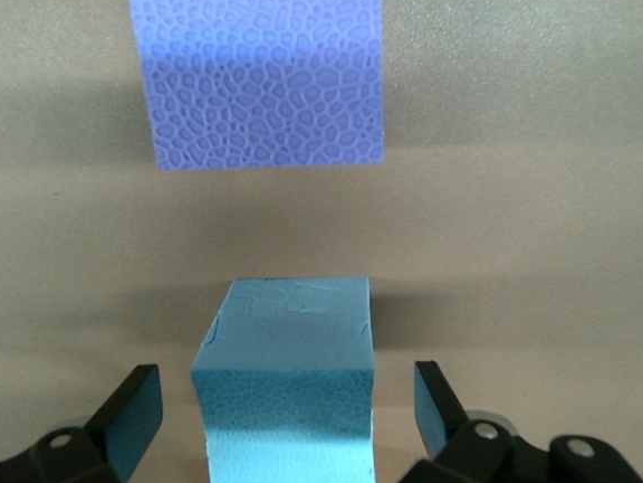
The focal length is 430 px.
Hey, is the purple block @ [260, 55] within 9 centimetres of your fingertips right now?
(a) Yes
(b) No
b
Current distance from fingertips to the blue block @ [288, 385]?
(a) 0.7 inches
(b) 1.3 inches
b
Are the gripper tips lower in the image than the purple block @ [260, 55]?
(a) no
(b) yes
b
